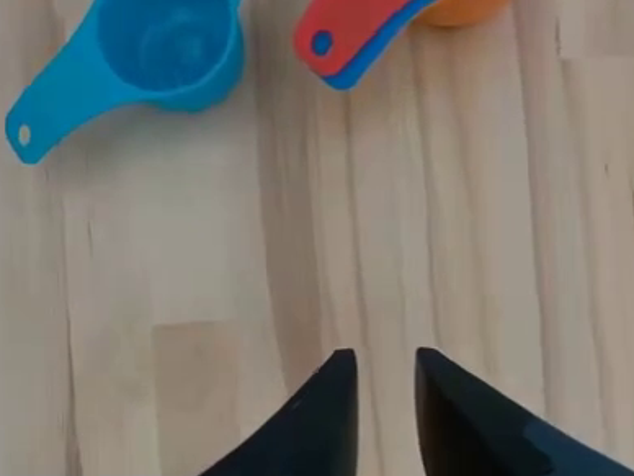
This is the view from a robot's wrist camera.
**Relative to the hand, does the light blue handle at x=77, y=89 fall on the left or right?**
Left

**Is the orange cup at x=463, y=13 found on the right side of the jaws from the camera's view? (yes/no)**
Yes

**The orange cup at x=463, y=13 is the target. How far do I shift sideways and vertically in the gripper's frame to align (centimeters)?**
Right: 5 cm, then up: 9 cm

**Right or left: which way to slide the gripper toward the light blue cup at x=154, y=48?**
Left

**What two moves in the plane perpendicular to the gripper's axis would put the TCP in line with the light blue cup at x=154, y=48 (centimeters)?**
Left: 11 cm, then up: 7 cm

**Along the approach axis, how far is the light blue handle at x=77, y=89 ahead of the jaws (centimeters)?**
18 cm

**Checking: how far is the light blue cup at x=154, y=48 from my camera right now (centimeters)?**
29 cm

